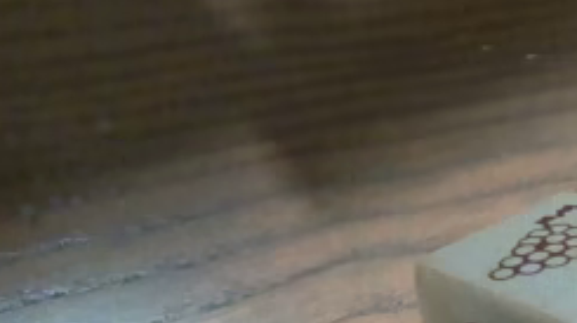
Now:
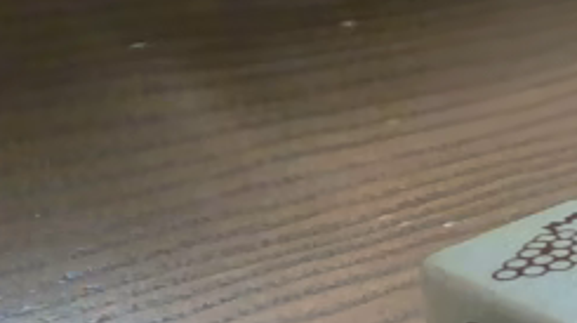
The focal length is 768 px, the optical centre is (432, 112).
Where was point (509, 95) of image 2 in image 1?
out of view
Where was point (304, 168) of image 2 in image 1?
out of view
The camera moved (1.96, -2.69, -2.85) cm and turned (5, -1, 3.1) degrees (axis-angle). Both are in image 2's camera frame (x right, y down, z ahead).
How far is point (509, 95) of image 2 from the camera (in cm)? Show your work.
Match in image 1: out of view, so can't triangulate
Estimated depth ≈ 21.9 cm
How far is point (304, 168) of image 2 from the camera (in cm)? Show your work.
Match in image 1: out of view, so can't triangulate
Estimated depth ≈ 18.0 cm
